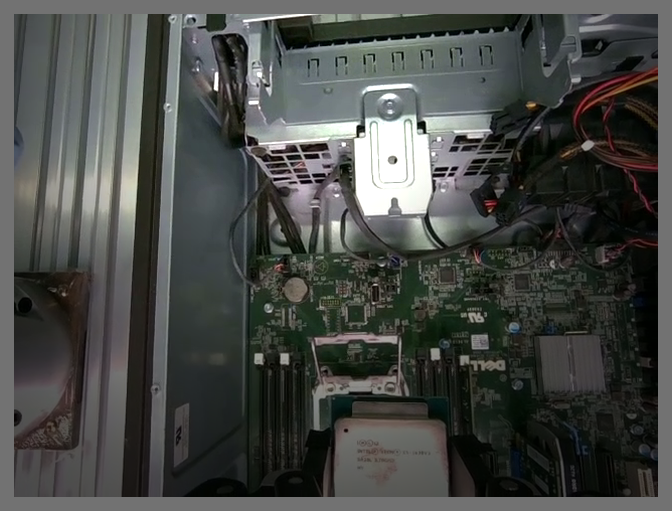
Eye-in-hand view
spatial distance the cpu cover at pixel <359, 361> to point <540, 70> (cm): 23.3
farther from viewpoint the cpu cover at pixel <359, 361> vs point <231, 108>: cpu cover at pixel <359, 361>
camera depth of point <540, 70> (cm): 22.8
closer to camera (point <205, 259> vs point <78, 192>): point <205, 259>
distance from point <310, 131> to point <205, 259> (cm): 10.6
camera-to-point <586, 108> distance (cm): 23.0
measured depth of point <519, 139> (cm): 24.2
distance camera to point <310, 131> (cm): 25.7
